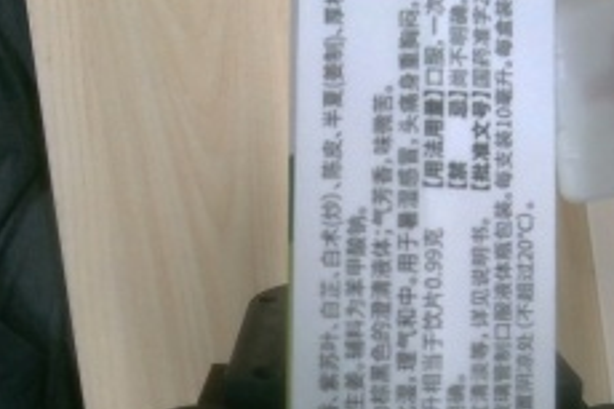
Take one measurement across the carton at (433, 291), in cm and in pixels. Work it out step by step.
True size: about 3.1 cm
Endpoints: (292, 291), (556, 291)
Apparent size = 556 - 292 = 264 px
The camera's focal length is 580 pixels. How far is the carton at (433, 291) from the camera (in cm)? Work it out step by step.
Distance = focal length * true size / apparent size = 580 * 3.1 / 264 = 6.8 cm
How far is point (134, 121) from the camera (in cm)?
22.6
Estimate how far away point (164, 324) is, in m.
0.23
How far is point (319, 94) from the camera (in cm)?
6.7
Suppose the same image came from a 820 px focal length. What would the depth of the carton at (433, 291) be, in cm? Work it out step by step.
Distance = focal length * true size / apparent size = 820 * 3.1 / 264 = 9.6 cm
